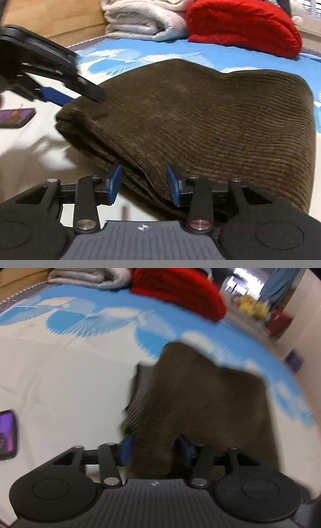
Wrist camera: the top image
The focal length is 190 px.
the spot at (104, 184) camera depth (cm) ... 9
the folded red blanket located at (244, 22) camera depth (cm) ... 69
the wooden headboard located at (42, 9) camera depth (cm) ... 76
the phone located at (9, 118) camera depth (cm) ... 35
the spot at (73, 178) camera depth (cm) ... 22
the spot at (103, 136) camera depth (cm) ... 17
